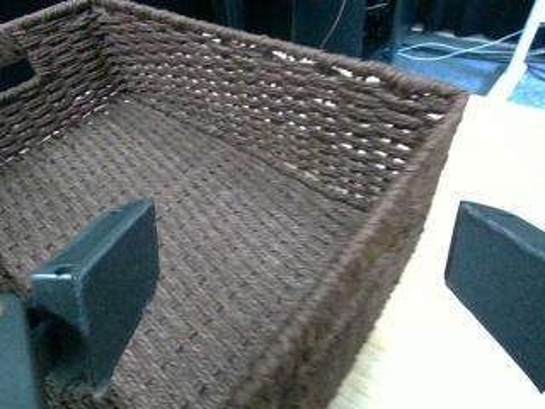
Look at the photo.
**Which has more distance from the camera: the spot at (339, 268) or the spot at (455, 80)? Tell me briefly.**
The spot at (455, 80) sits farther back.

**Which has more distance from the camera: the spot at (361, 244) or the spot at (462, 144)? Tell me briefly.**
The spot at (462, 144) sits farther back.

**Which has more distance from the camera: the spot at (167, 275) or the spot at (222, 375)? Tell me briefly.**
The spot at (167, 275) sits farther back.

**Where along the depth axis is the spot at (508, 207), counting from the camera? Tell me briefly.**
Depth: 11.9 inches.

**I want to know how far the spot at (455, 80) is from the spot at (508, 207). Tell me briefly.**
Best guess: 62.6 inches.

